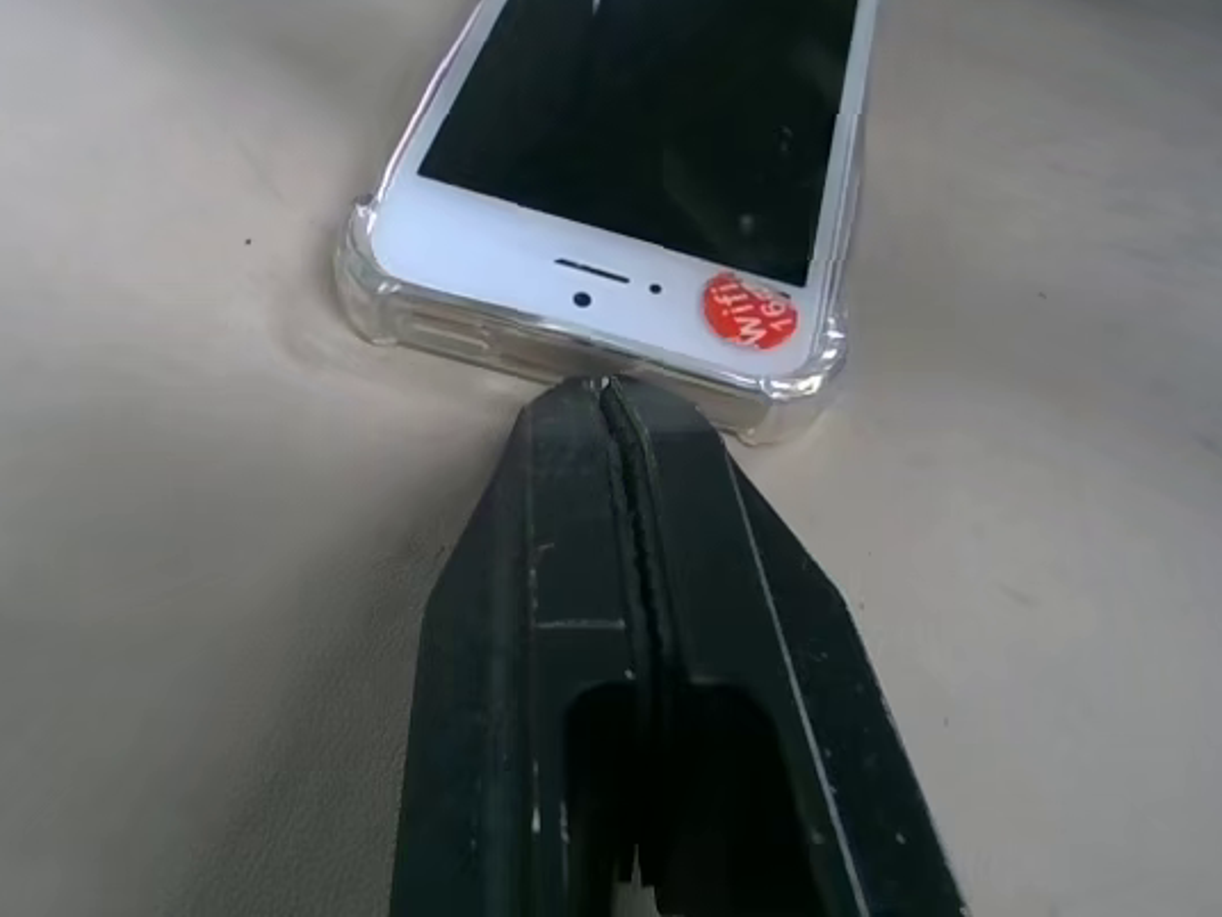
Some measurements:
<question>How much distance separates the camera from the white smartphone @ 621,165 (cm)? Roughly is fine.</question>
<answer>Approx. 12 centimetres</answer>
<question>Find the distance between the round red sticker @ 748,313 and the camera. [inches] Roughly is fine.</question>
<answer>Approx. 4 inches</answer>
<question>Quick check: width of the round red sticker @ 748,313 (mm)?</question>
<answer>Approx. 11 millimetres</answer>
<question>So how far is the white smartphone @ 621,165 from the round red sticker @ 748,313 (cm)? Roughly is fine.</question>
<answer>Approx. 3 centimetres</answer>
